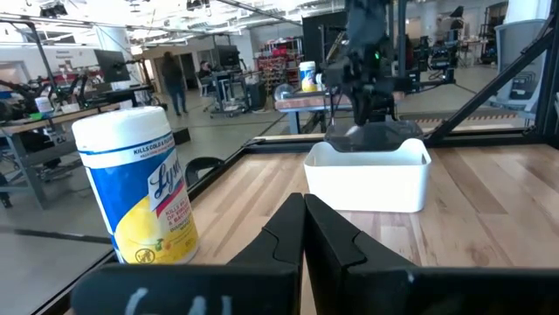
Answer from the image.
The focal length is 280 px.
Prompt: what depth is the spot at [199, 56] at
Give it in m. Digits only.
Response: 4.79

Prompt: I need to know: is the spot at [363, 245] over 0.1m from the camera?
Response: Nope.

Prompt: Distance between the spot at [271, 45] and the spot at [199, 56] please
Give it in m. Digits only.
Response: 1.23

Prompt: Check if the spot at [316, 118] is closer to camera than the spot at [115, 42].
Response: Yep.

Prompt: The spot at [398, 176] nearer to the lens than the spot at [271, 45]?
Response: Yep.

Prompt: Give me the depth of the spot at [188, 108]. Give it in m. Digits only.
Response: 5.04

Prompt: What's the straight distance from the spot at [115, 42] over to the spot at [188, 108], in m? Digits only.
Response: 1.46

